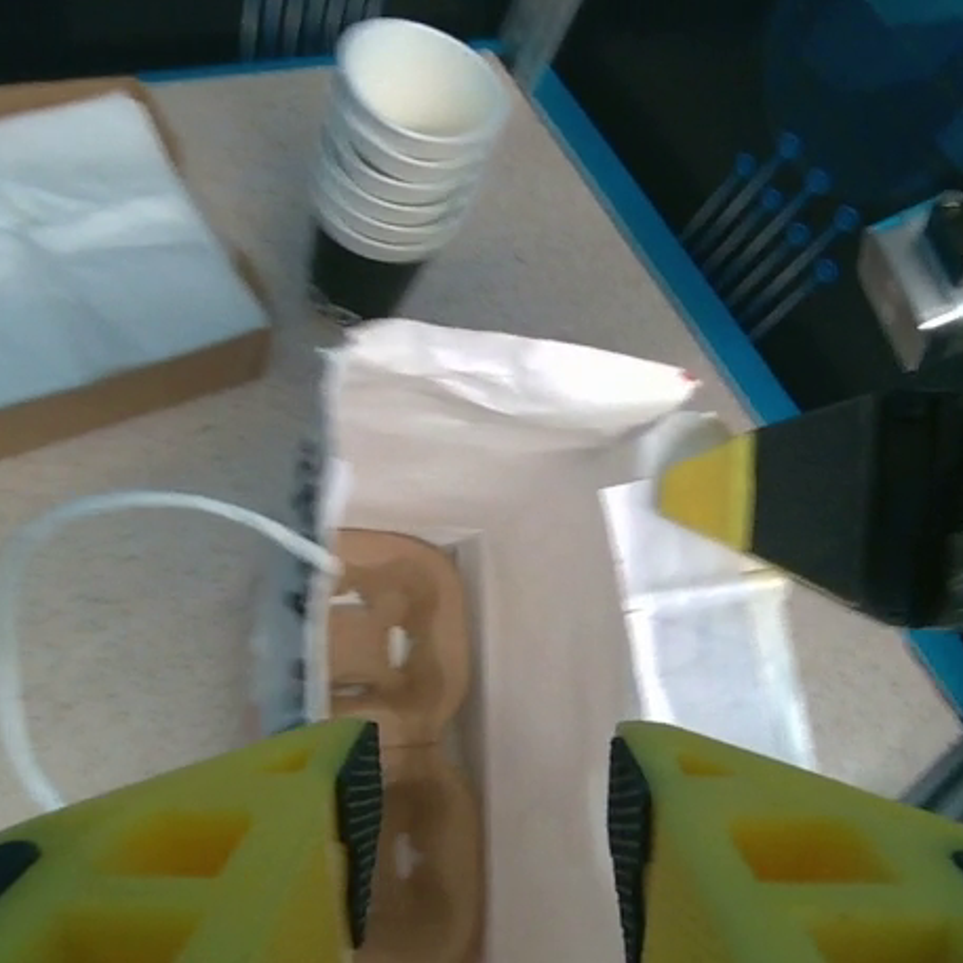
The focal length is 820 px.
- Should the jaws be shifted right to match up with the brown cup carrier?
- no
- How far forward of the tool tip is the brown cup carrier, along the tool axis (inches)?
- 9.7 in
